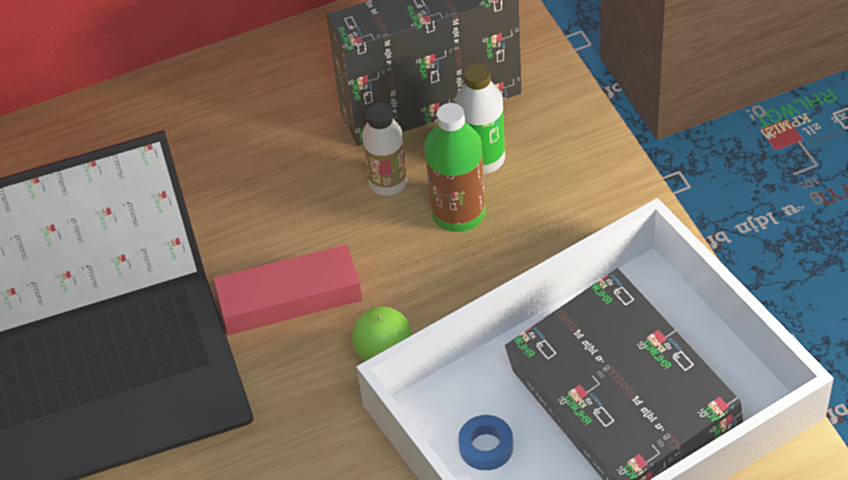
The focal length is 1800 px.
Can you tell me whether pixel [635, 474] or the box near [419, 55] is closer to the camera? pixel [635, 474]
Say how far the bottle near [384, 151] is from pixel [635, 474]. A rough figure will do. Spell it out. fifty-one centimetres
From pixel [485, 172], how far is the box near [419, 55]? A rough figure will do. Spell it out. sixteen centimetres
Give the depth of pixel [458, 24] relative to the camera. A rough figure will do. Spell it out. two hundred twelve centimetres
So is the bottle near [384, 151] further from the camera than 400 centimetres, would you say? Return a boolean. false
Camera-to-pixel [485, 172] range? A rough figure will do. Spell it out. two hundred seventeen centimetres
camera to pixel [208, 326] distance pls
A rough figure will do. Spell it out. two hundred four centimetres
